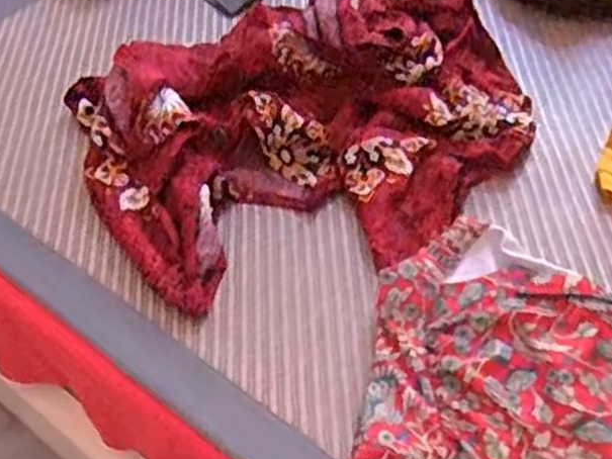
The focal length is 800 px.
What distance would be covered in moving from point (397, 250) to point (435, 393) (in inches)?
4.90

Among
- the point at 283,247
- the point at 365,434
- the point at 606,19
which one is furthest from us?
the point at 606,19

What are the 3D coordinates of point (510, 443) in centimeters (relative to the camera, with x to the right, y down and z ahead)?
(12.0, 12.5, 46.9)

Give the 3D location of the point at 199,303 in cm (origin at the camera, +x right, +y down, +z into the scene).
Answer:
(-7.4, 5.2, 55.7)

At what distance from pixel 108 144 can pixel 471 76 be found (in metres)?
0.307

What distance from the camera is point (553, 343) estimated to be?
0.509m

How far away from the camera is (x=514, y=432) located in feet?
1.548

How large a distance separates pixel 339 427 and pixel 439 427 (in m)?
0.062

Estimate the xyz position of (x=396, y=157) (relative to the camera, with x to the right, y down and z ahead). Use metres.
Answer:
(0.069, -0.055, 0.609)

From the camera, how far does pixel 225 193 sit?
2.016 feet

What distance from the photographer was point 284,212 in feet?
2.005

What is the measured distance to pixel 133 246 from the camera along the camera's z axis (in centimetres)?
57.4

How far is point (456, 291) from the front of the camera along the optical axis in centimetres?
53.9

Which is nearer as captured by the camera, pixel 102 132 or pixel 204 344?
pixel 204 344

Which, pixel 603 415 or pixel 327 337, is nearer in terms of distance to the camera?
pixel 603 415

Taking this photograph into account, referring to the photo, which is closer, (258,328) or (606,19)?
(258,328)

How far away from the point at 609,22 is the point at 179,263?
1.489 feet

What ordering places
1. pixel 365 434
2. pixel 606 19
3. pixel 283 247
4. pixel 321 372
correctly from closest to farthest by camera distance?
pixel 365 434, pixel 321 372, pixel 283 247, pixel 606 19

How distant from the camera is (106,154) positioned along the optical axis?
0.626m

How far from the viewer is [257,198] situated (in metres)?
0.625

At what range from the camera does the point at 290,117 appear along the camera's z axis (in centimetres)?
62.2

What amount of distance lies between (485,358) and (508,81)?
279 mm

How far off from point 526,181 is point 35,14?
0.485 metres
